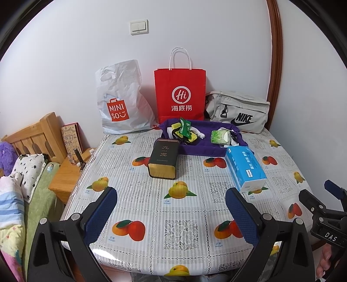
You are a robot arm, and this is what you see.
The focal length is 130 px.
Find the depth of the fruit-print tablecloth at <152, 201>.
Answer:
approx. 33.4cm
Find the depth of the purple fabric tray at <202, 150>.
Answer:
approx. 46.4cm
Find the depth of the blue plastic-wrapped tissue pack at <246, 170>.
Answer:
approx. 33.6cm
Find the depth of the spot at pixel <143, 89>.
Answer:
approx. 64.5cm
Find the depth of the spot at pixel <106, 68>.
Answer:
approx. 38.9cm
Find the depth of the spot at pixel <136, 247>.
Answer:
approx. 23.5cm
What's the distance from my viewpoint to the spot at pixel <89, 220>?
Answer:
approx. 6.3cm
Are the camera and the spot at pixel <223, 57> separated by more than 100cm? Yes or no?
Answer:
no
